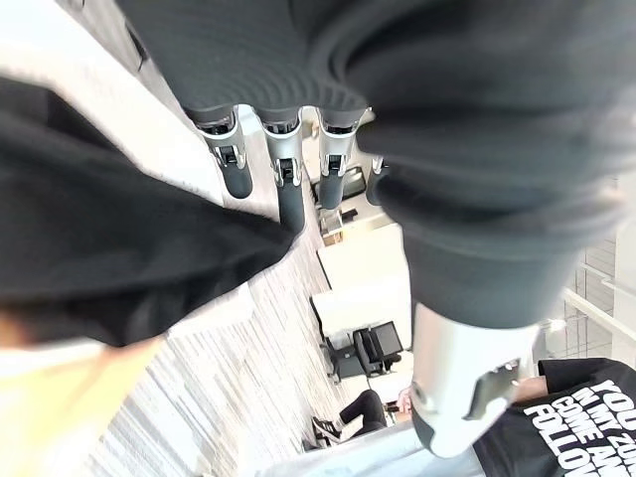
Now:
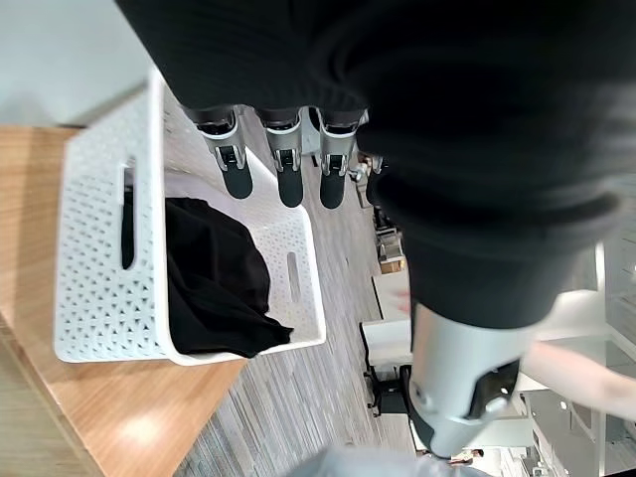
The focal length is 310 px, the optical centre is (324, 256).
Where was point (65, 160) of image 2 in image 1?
out of view
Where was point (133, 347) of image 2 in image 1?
out of view
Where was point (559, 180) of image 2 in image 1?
on the gripper
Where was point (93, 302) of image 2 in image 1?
out of view
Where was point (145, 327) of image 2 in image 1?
out of view
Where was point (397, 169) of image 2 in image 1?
on the gripper
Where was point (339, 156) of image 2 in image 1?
on the gripper
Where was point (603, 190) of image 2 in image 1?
on the gripper
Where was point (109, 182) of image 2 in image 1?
out of view
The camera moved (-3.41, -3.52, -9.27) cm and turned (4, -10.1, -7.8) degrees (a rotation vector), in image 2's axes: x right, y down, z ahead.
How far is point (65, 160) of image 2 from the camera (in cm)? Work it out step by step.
Match in image 1: out of view, so can't triangulate
Estimated depth: about 29.3 cm
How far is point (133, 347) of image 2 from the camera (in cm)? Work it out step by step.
Match in image 1: out of view, so can't triangulate
Estimated depth: about 21.8 cm
